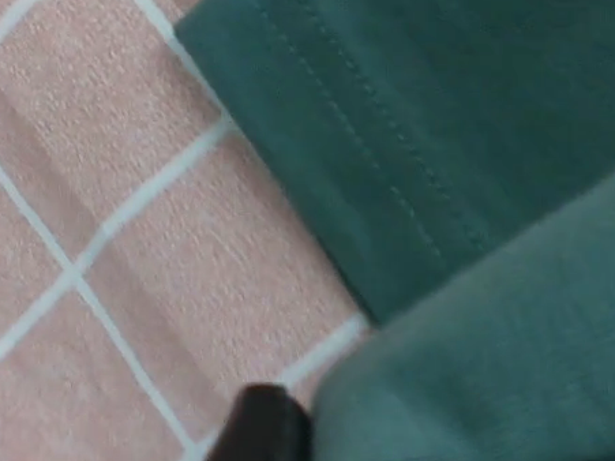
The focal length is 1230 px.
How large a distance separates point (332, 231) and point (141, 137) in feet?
0.126

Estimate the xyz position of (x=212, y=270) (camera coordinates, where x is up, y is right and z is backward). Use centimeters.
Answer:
(-0.7, -1.6, -20.9)

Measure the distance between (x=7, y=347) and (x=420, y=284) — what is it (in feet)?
0.285

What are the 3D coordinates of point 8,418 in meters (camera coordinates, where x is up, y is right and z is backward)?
(-0.036, -0.057, -0.238)

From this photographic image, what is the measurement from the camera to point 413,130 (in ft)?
0.612

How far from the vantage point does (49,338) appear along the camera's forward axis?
0.229 m

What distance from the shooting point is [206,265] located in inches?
8.22

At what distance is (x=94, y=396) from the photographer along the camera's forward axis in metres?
0.227

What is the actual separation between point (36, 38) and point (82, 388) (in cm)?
6.4

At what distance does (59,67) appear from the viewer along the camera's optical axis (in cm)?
21.4

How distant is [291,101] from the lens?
19.3 centimetres

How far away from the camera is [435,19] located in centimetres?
18.1

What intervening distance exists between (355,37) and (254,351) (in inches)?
2.22

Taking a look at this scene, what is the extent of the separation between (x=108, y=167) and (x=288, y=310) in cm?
4.1

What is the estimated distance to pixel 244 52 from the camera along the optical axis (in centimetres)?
19.5

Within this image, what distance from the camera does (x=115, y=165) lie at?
0.213 meters

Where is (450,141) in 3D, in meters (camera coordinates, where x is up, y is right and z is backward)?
(0.013, 0.021, -0.183)
